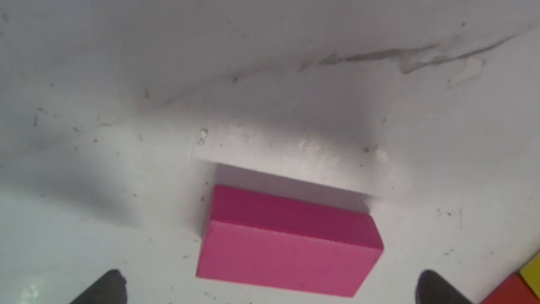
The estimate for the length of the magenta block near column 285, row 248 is 0.060 meters.
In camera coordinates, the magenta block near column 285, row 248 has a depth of 0.097 meters.
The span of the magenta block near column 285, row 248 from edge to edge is 0.030 meters.
